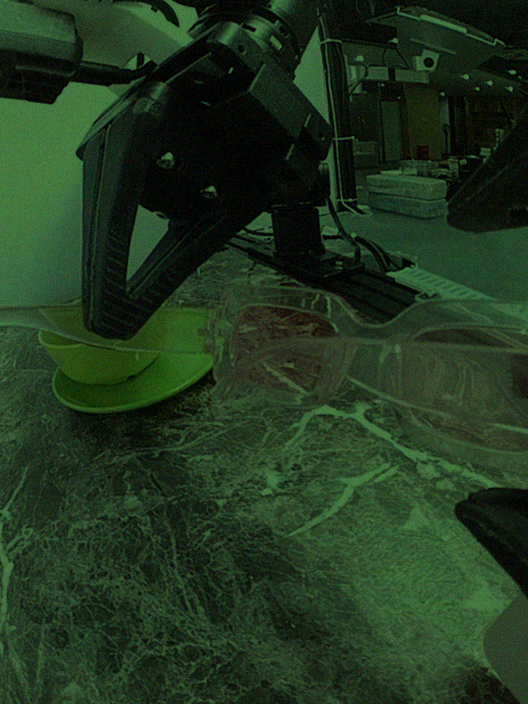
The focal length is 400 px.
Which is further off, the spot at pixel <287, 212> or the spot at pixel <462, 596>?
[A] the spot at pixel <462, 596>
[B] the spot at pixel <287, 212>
B

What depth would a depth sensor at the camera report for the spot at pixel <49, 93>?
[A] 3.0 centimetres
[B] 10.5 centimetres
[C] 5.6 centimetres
B

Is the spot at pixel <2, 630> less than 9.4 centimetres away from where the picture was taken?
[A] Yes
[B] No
B

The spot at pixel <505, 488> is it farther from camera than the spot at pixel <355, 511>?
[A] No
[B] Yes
A

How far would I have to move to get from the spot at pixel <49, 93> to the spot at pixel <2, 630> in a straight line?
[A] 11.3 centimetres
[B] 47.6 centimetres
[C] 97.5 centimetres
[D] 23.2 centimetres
D

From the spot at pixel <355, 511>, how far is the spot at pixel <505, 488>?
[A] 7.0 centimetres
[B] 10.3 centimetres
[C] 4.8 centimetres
B

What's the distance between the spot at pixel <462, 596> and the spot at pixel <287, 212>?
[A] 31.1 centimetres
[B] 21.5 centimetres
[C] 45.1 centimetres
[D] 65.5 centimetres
C

